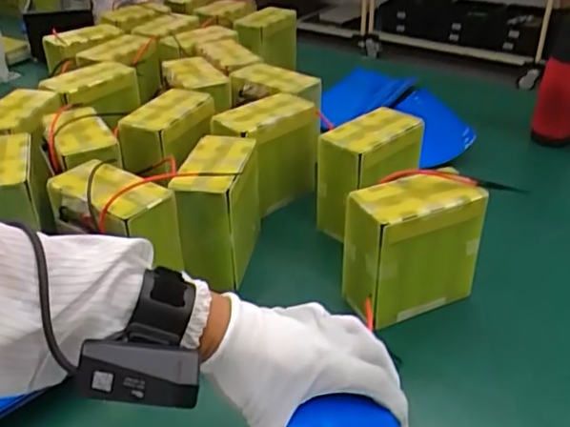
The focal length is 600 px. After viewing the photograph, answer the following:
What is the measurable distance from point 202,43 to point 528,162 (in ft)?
2.09

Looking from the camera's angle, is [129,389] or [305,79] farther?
[305,79]

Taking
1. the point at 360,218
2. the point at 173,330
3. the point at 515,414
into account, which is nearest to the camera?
the point at 173,330

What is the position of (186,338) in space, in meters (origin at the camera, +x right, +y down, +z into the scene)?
(-0.063, 0.080, 0.382)

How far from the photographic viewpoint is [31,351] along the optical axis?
352 millimetres

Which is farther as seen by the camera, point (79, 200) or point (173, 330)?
point (79, 200)

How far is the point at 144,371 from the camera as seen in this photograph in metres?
0.35

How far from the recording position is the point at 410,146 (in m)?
0.81

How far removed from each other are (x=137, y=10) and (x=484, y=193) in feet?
3.07

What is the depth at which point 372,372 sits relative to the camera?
41.0cm

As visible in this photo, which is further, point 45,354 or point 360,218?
point 360,218

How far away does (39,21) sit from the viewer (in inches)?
56.05

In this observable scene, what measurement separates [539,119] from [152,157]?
0.68 meters

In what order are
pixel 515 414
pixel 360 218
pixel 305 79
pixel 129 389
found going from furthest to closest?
pixel 305 79 → pixel 360 218 → pixel 515 414 → pixel 129 389

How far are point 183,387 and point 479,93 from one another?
99.0 cm

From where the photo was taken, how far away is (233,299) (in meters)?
0.42

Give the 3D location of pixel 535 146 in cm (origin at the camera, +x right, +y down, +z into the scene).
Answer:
(45.5, -12.2, 109.2)

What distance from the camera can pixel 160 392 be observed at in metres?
0.34

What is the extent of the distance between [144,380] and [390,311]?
0.39 m

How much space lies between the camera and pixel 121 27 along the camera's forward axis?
1.22 meters

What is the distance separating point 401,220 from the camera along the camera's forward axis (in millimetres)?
618

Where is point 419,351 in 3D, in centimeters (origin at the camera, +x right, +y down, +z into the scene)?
(14.4, 14.7, 64.1)

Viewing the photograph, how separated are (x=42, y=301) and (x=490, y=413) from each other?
1.393ft
